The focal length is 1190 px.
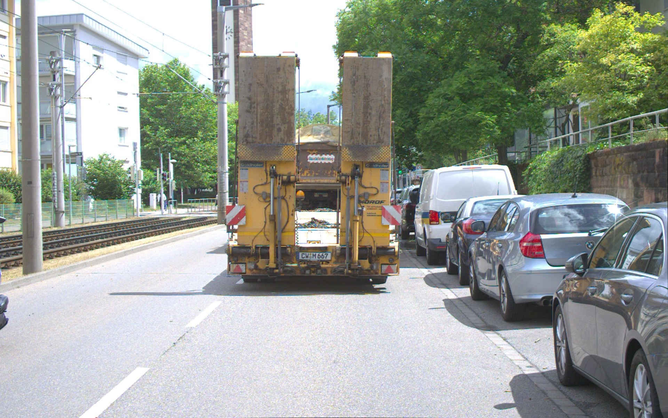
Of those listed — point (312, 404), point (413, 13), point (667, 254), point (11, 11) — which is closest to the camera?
point (667, 254)

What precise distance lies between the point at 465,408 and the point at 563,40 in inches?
795

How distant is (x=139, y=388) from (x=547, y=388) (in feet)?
10.4

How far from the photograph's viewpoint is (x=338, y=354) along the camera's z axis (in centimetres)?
1127

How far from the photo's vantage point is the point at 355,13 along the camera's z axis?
31.0 m

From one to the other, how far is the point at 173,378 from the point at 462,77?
67.7 feet

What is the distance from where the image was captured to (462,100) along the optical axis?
1089 inches

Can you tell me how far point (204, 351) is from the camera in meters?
11.3

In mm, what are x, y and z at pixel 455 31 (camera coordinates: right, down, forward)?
(3023, -4213, 29215)

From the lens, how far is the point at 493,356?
11.1 meters

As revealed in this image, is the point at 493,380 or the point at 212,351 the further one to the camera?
the point at 212,351

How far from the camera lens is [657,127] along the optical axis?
19817mm

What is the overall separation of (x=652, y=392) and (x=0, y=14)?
6453 centimetres

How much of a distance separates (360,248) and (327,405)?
858cm

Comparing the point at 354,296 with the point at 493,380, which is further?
the point at 354,296

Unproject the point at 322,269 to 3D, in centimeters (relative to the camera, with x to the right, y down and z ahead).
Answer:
(-13, 92, 1709)

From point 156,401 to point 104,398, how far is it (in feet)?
1.35

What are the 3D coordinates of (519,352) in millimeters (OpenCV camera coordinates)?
(1787, 1393, 11358)

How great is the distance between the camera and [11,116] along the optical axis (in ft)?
224

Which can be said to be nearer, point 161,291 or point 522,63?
point 161,291

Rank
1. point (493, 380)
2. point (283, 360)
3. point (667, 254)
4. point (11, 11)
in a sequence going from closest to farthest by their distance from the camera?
point (667, 254), point (493, 380), point (283, 360), point (11, 11)

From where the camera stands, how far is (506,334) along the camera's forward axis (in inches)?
506

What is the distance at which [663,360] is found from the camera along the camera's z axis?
20.1 ft
